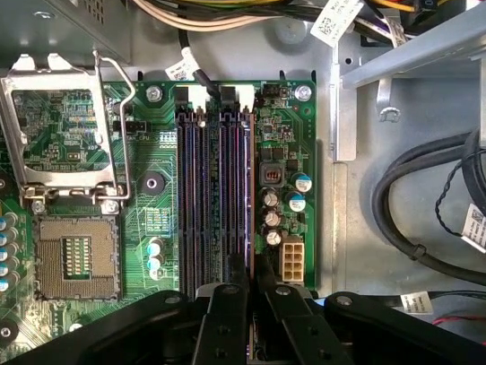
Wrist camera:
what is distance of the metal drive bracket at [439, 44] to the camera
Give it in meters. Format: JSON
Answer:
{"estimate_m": 0.097}
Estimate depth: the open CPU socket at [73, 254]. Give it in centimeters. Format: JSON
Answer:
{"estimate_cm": 17.5}
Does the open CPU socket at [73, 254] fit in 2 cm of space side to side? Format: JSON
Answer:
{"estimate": false}
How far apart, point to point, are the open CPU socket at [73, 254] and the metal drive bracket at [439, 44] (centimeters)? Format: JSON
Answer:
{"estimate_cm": 17.5}
